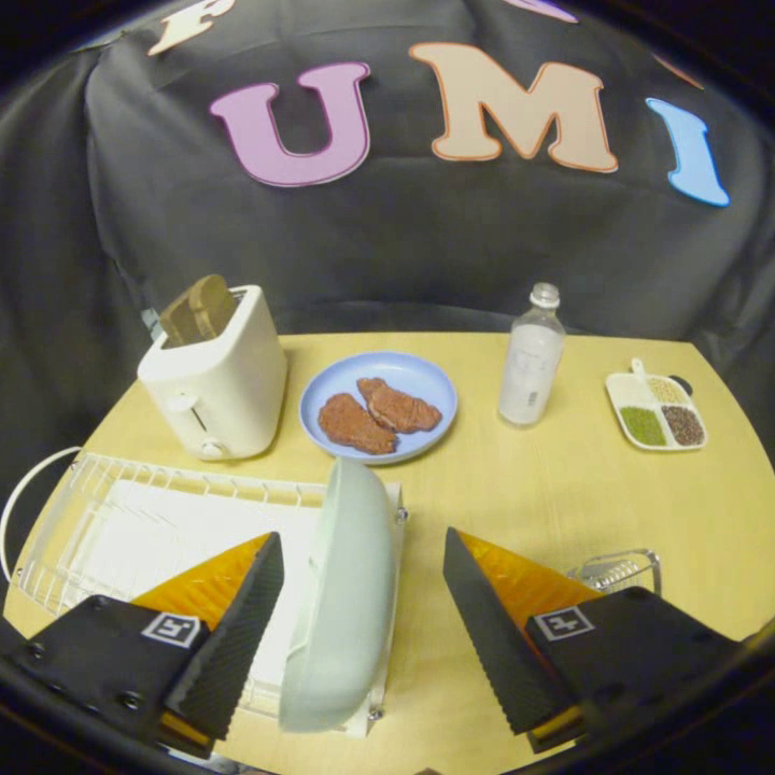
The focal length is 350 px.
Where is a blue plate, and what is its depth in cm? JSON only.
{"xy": [332, 386], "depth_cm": 50.3}
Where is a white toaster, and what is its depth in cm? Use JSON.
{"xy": [215, 376], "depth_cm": 33.5}
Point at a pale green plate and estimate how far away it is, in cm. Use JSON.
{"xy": [344, 597], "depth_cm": 9.5}
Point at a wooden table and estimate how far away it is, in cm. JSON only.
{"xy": [587, 496], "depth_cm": 32.0}
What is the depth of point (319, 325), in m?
0.788
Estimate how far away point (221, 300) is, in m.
0.413
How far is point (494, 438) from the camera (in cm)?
40.5
